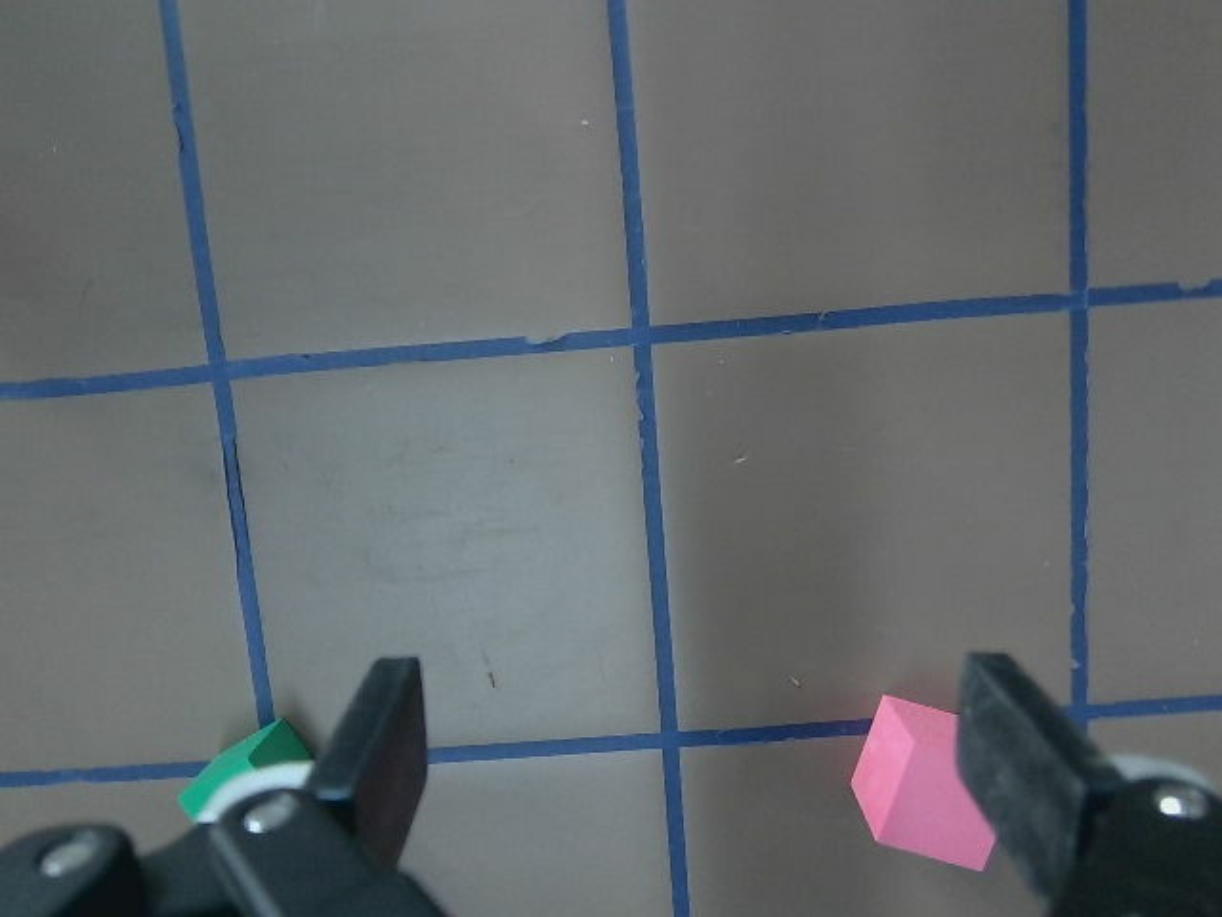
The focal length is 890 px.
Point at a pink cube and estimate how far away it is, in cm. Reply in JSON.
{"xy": [919, 807], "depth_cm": 45.9}
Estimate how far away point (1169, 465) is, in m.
0.497
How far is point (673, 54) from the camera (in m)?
0.473
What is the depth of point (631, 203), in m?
0.484
